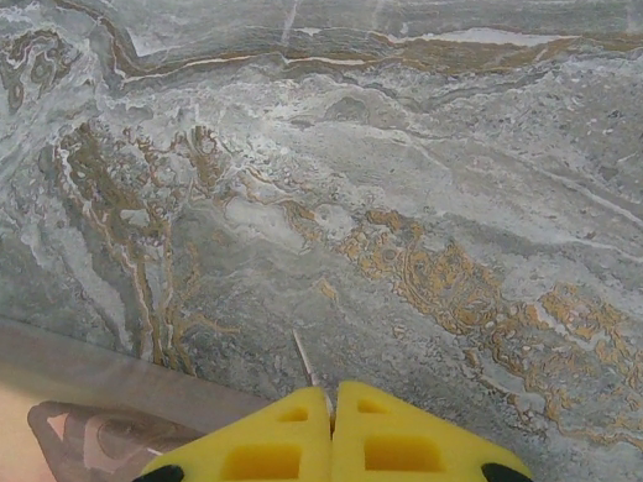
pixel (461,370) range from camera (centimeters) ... 16.7
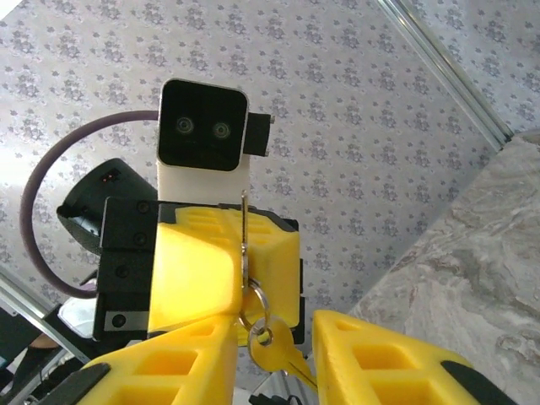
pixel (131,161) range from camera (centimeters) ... 70.5
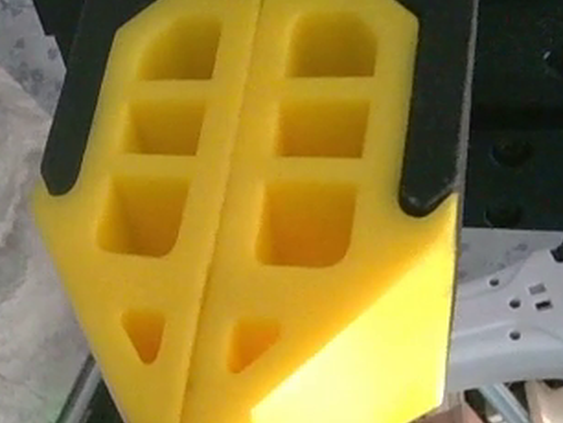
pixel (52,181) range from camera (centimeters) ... 8.8
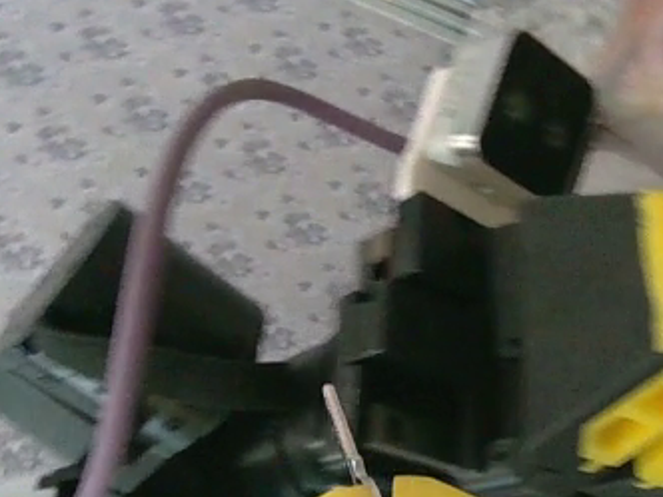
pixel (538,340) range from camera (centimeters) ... 16.3
